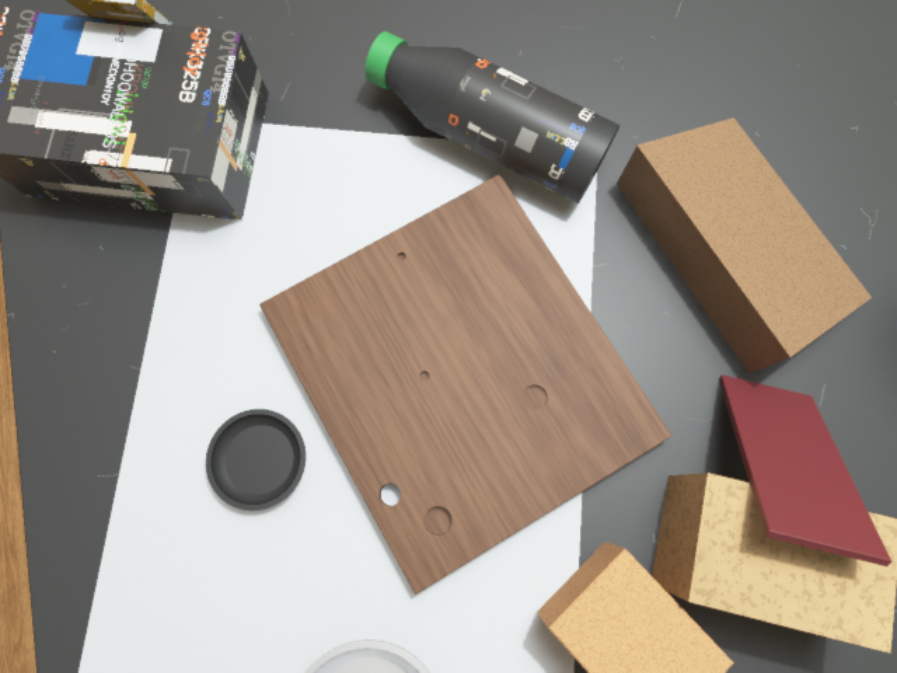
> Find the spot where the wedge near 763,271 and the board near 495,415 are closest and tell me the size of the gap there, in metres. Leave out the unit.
0.064
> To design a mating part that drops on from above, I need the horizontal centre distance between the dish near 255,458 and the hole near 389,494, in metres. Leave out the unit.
0.077
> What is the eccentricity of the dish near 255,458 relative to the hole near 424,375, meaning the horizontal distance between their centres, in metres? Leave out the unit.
0.103
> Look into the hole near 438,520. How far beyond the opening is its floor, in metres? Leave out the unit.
0.006
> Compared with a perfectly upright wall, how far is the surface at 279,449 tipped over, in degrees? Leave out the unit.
90
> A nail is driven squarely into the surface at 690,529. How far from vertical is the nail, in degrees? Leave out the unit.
90
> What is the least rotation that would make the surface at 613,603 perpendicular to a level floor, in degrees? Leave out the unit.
90
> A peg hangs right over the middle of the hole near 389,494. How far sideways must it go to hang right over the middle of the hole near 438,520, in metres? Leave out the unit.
0.029
